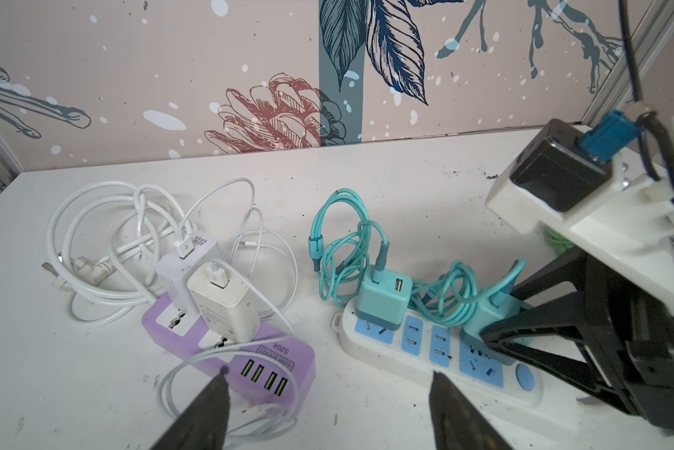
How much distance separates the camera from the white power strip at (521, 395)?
Approx. 8.6 in.
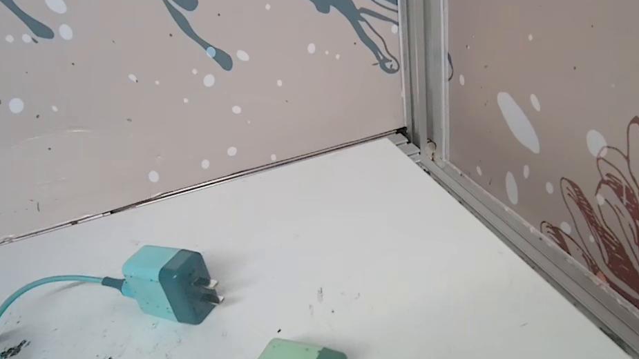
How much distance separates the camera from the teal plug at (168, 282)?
Approx. 11.0 in.
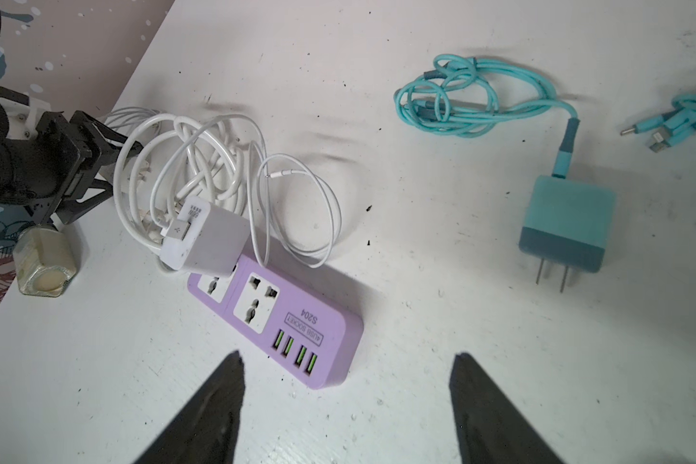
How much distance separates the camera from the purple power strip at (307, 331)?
Approx. 9.0 in.
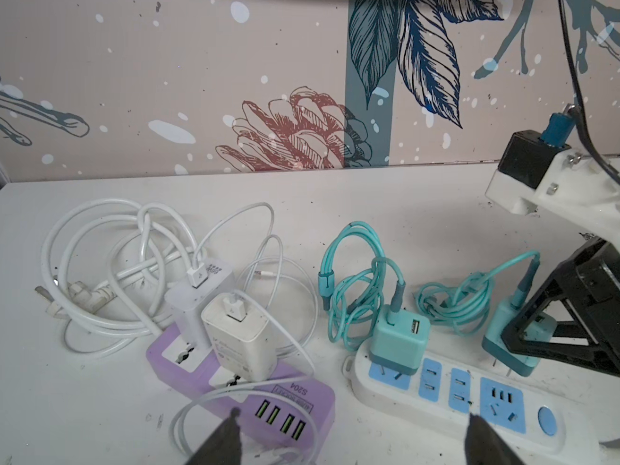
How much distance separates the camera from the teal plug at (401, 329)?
Approx. 9.5 in.
